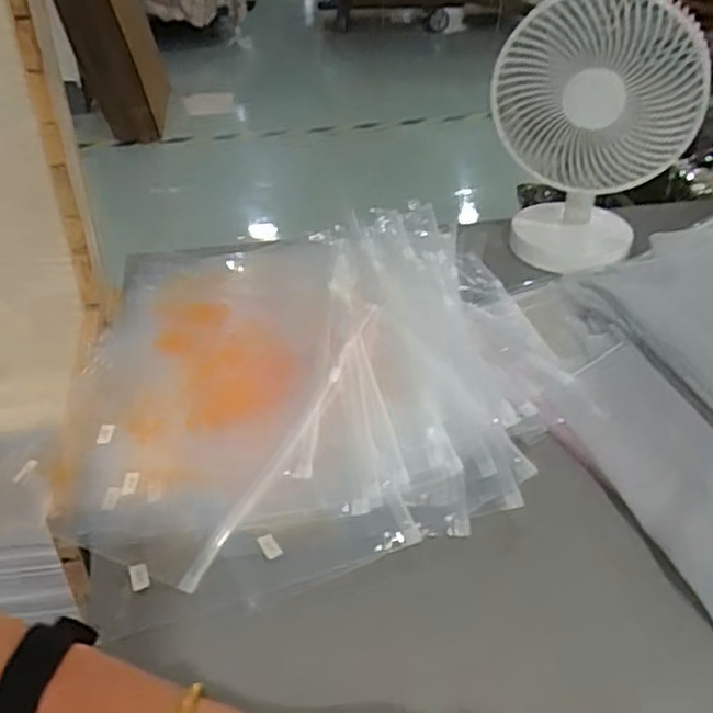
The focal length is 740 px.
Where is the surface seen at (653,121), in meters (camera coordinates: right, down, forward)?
(0.265, -0.210, 0.667)

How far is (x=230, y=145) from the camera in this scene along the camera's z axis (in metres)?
2.714

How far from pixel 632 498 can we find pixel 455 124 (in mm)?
2481

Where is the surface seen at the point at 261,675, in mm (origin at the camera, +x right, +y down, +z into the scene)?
(-56, 189, 436)

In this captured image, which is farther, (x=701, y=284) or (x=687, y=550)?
(x=701, y=284)

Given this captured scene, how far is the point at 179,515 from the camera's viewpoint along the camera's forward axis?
1.631ft

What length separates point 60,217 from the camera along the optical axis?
66.4cm

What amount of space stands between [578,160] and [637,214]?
0.433ft

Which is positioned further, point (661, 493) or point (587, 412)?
point (587, 412)

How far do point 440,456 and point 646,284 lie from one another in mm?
325

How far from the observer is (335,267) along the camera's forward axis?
2.255 feet

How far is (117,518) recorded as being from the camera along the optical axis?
1.633ft

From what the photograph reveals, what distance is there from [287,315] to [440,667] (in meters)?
0.328

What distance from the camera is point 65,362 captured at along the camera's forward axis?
784 mm

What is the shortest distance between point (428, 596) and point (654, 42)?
0.516 meters

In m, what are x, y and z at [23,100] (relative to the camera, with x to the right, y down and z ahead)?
(-0.268, -0.206, 0.590)

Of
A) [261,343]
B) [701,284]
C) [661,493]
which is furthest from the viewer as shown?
[701,284]

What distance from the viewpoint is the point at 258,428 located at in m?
0.560

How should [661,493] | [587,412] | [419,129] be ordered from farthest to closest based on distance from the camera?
[419,129] → [587,412] → [661,493]

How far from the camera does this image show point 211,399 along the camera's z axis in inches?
23.42

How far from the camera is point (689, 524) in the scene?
1.565ft

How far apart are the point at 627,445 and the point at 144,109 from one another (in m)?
1.998

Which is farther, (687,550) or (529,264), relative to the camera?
(529,264)
